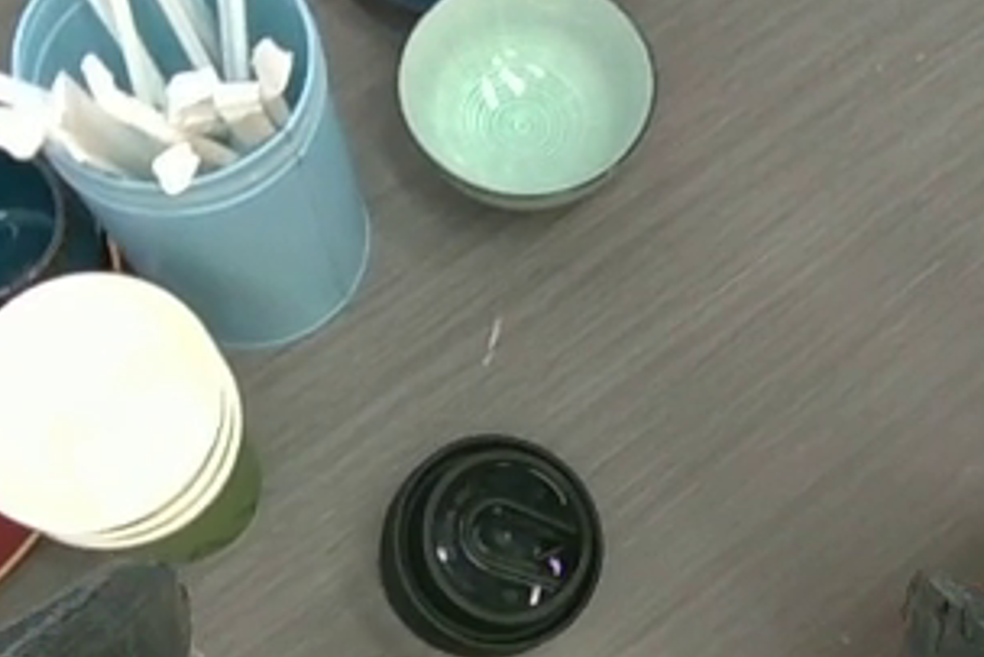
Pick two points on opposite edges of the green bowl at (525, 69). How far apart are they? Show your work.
Real size ≈ 10.8 cm
Edge pixels: (432, 6), (617, 163)
Apparent size = √((617 - 432)² + (163 - 6)²) = 243 px
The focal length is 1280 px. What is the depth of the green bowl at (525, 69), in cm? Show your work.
Depth = focal length · real size / apparent size = 1280 · 10.8 / 243 = 56.9 cm
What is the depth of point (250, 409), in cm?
56.4
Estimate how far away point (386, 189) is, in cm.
59.6
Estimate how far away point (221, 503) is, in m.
0.467
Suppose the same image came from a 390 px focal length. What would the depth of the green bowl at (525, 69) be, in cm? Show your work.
Depth = focal length · real size / apparent size = 390 · 10.8 / 243 = 17.3 cm
